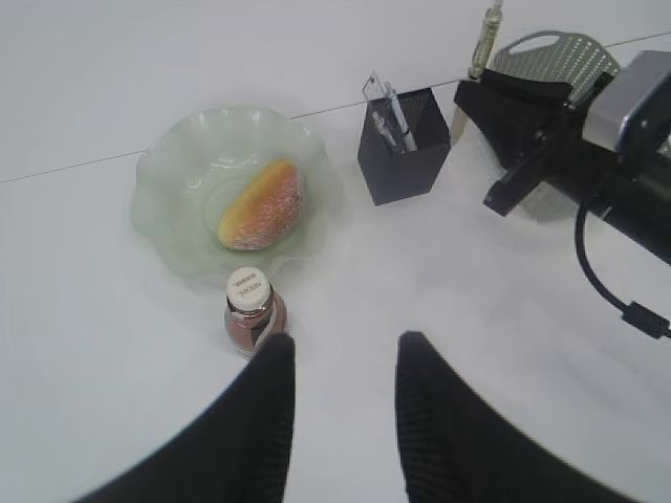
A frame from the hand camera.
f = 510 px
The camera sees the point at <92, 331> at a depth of 53.2 centimeters.
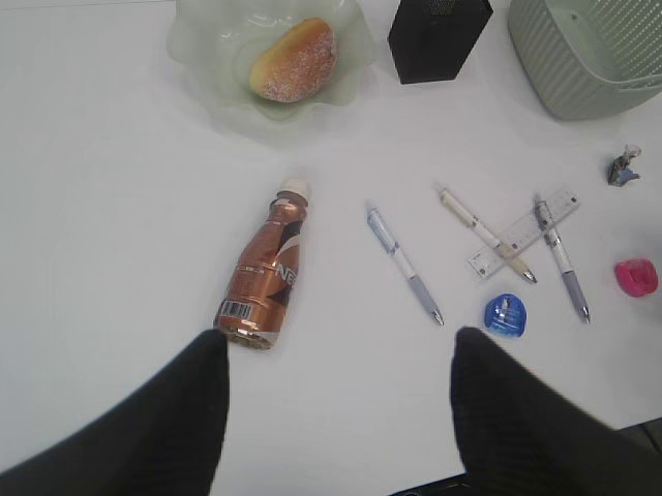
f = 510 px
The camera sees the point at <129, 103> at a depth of 55.2 centimeters.
